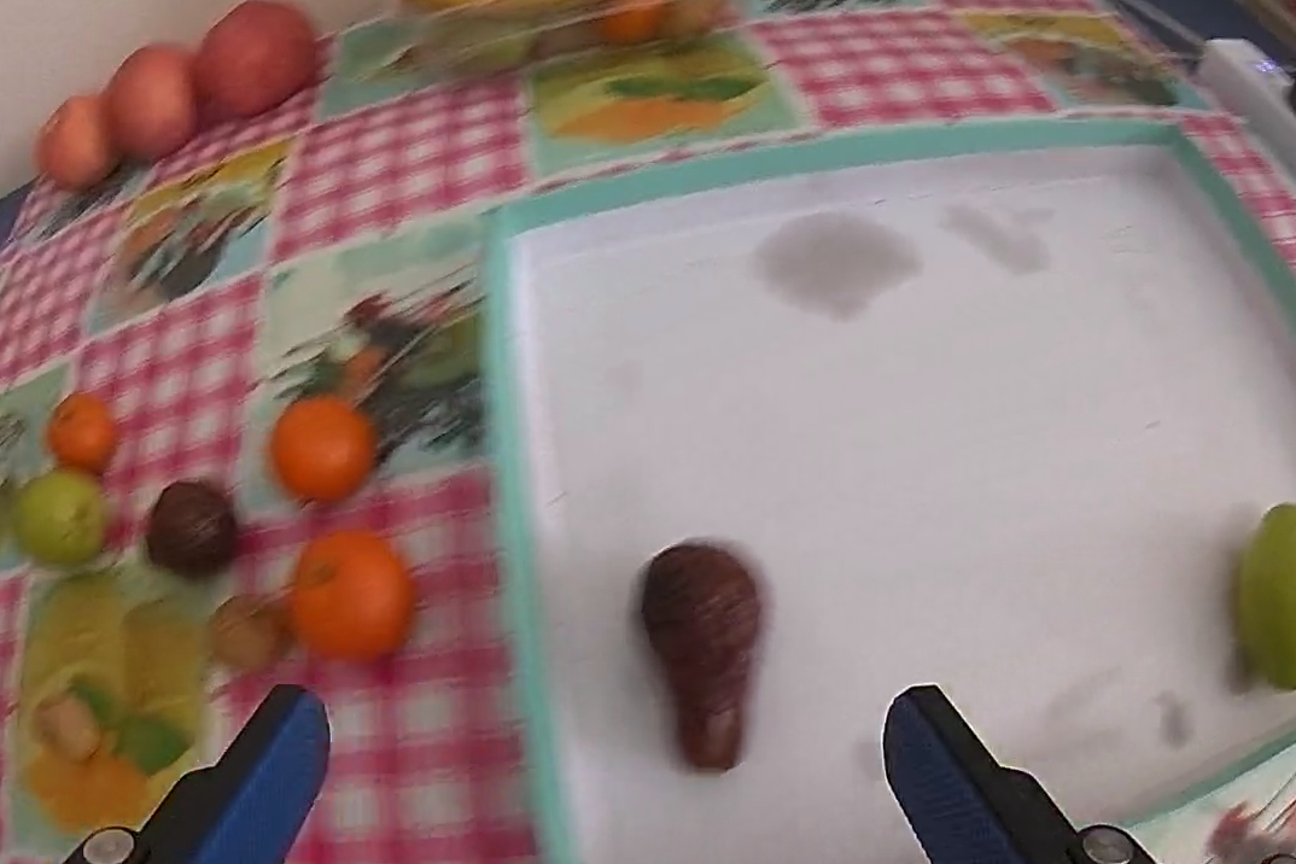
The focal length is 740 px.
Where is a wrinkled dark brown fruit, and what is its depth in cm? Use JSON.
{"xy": [701, 606], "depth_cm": 16.8}
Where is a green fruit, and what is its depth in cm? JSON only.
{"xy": [58, 507], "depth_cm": 22.5}
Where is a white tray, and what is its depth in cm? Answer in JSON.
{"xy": [990, 404], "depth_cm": 20.8}
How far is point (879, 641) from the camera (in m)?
0.185
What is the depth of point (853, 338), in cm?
22.7
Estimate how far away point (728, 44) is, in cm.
32.1
